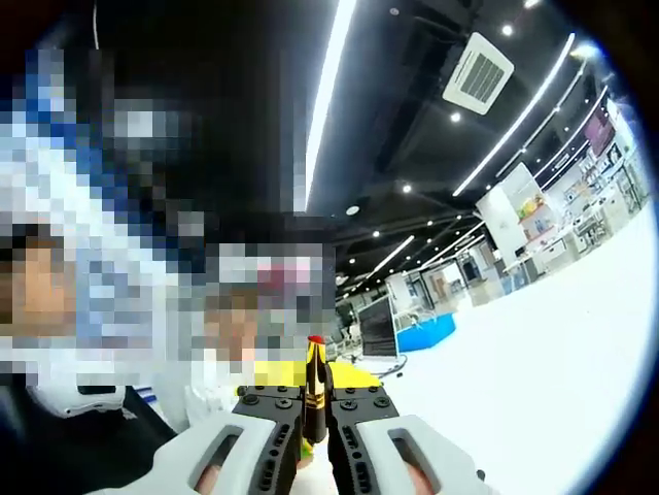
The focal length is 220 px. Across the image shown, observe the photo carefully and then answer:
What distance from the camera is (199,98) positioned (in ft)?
3.816

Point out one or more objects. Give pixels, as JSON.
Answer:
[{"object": "slim dark red-tipped lipstick", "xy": [314, 380]}]
